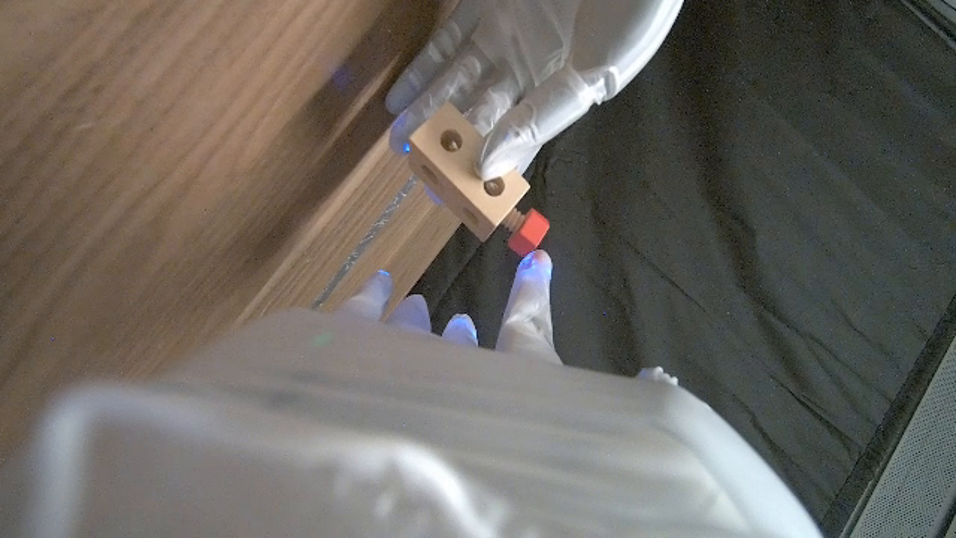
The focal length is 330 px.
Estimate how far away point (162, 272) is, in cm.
18.1
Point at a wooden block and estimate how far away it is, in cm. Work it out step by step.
Position in the image: (480, 201)
Edge pixels: (421, 127), (507, 215)
Size in the image = √((507 − 421)² + (215 − 127)²) = 123 px
True size ≈ 6.0 cm
Depth = focal length × true size ÷ size in the image = 330 × 6.0 ÷ 123 = 16.1 cm
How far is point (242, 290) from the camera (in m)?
0.241
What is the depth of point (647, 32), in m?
0.149
